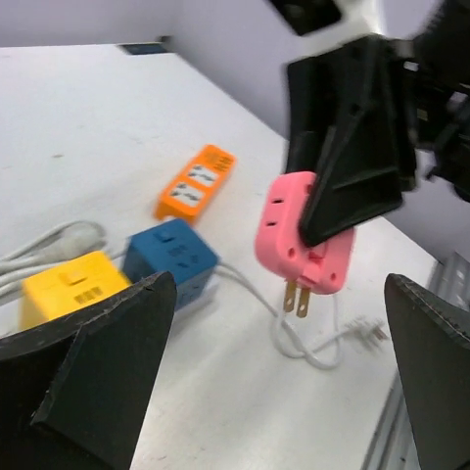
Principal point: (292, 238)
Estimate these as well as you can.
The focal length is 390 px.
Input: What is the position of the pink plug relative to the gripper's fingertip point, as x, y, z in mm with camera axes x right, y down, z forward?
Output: (18, 0, 58)
